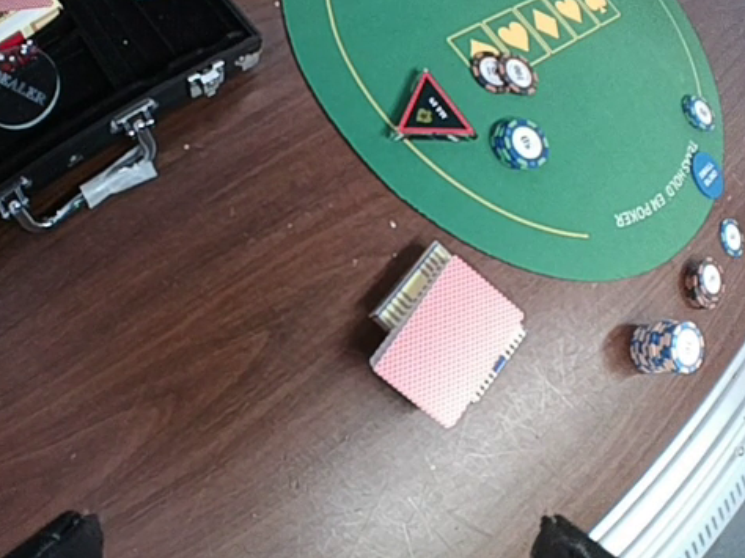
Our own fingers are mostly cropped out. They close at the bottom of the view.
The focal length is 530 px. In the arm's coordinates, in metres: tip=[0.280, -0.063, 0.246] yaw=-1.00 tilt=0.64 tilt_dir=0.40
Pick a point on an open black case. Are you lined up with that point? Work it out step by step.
Open black case: at (29, 91)
Going straight down, the gripper lands at: (266, 438)
Error right in the image ≈ -0.173 m
Error up in the image ≈ 0.223 m
Image right, in the arm's axes = (cos(yaw), sin(yaw)) = (cos(-1.00), sin(-1.00)) = (0.540, -0.841)
Image up, in the arm's axes = (-sin(yaw), cos(yaw)) = (0.841, 0.540)
Move = error right × image right + error up × image up = -0.173 × (0.540, -0.841) + 0.223 × (0.841, 0.540) = (0.094, 0.266) m
New position = tip + move = (0.280, -0.063) + (0.094, 0.266) = (0.374, 0.203) m
Distance to move = √(0.094² + 0.266²) = 0.282 m
Lined up (within 0.02 m)? 0.282 ≥ 0.02, so no
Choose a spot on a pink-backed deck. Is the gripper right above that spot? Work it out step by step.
Pink-backed deck: at (450, 338)
Going straight down, the gripper lands at: (266, 438)
Error right in the image ≈ 0.110 m
Error up in the image ≈ 0.062 m
Image right, in the arm's axes = (cos(yaw), sin(yaw)) = (cos(-1.00), sin(-1.00)) = (0.540, -0.841)
Image up, in the arm's axes = (-sin(yaw), cos(yaw)) = (0.841, 0.540)
Move = error right × image right + error up × image up = 0.110 × (0.540, -0.841) + 0.062 × (0.841, 0.540) = (0.112, -0.059) m
New position = tip + move = (0.280, -0.063) + (0.112, -0.059) = (0.392, -0.122) m
Distance to move = √(0.112² + (-0.059)²) = 0.127 m
Lined up (within 0.02 m)? 0.127 ≥ 0.02, so no
